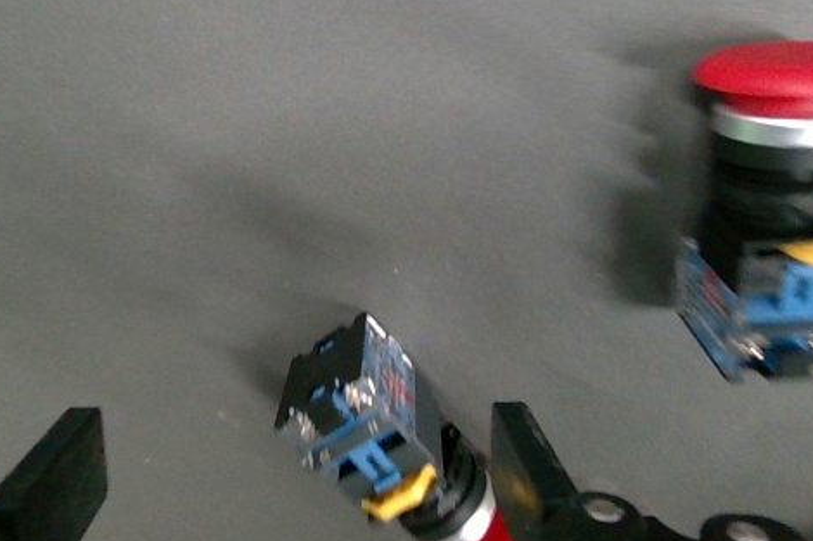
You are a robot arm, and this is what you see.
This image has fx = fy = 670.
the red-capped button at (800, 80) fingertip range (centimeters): 14.2
